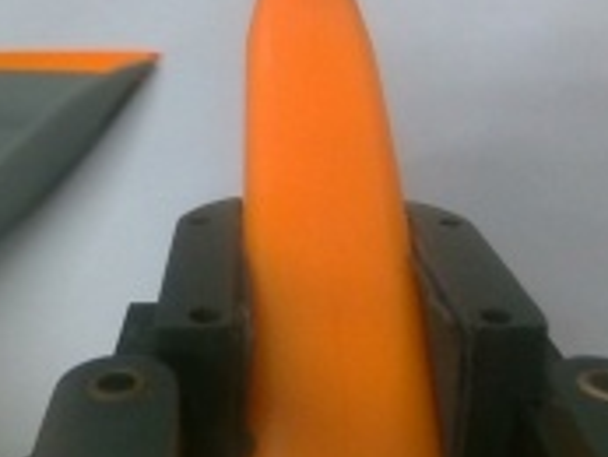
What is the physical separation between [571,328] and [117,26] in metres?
0.220

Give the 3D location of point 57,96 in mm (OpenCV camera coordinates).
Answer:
(-92, -49, 279)

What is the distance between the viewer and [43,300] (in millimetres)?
224

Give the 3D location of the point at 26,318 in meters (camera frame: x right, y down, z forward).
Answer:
(-0.083, 0.027, 0.224)

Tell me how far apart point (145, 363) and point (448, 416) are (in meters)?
0.031

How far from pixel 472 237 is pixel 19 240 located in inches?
7.45

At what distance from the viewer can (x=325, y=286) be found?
0.285 ft

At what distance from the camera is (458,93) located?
0.202 metres

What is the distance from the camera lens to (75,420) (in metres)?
0.064

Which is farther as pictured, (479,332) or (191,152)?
(191,152)

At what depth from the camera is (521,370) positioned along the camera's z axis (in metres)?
0.076

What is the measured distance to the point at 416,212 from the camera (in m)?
0.106

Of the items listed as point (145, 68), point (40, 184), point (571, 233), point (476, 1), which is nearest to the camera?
point (571, 233)

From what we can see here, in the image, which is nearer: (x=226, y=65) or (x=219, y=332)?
(x=219, y=332)

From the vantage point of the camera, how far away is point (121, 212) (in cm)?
23.3

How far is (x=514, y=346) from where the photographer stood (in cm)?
7.6

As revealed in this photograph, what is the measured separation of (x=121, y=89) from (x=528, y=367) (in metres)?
0.213

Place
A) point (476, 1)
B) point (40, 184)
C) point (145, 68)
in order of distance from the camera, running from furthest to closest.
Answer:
point (145, 68) → point (40, 184) → point (476, 1)

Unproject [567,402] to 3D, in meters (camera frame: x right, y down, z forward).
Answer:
(0.023, 0.015, 0.069)

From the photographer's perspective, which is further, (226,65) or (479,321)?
(226,65)

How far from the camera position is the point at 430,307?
0.085 metres

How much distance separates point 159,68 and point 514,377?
21.9 cm
